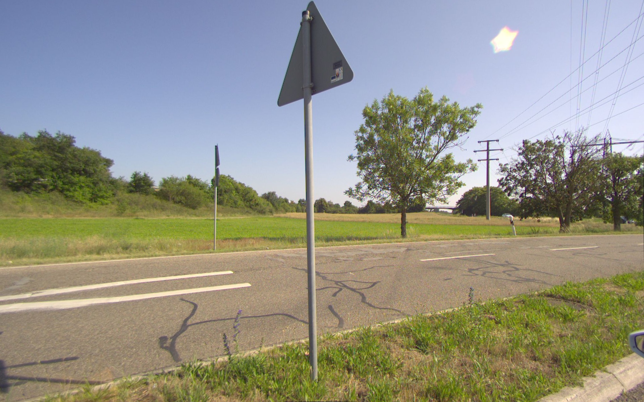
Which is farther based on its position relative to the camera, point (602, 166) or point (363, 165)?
point (602, 166)

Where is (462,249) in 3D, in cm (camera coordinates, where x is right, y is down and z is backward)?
(432, 139, -1038)

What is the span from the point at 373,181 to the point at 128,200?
148 feet

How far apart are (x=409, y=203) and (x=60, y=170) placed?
4985cm

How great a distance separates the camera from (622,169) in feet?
73.1

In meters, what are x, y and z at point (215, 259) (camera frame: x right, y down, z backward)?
(-2.68, 1.32, -8.08)

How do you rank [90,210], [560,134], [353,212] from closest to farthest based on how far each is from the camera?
[560,134]
[90,210]
[353,212]

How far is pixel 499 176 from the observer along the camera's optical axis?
2367 centimetres

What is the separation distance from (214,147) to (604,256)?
12.1 meters

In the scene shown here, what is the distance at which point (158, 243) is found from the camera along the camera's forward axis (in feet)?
38.4

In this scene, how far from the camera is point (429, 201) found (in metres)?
15.9

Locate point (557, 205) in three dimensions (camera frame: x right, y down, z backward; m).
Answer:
(16.23, 0.13, -22.95)

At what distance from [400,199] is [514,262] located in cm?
770

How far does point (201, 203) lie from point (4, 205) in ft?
97.3

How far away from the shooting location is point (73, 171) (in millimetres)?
47325

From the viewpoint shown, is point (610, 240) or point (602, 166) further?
point (602, 166)

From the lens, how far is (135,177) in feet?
187

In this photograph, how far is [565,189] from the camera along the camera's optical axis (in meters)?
21.5

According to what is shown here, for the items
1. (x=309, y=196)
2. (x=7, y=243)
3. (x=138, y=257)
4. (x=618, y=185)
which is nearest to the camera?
(x=309, y=196)

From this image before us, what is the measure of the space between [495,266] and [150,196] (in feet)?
194

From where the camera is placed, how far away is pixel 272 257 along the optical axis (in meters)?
8.66

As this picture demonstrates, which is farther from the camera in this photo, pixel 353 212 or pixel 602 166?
pixel 353 212

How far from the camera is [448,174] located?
16.5 metres
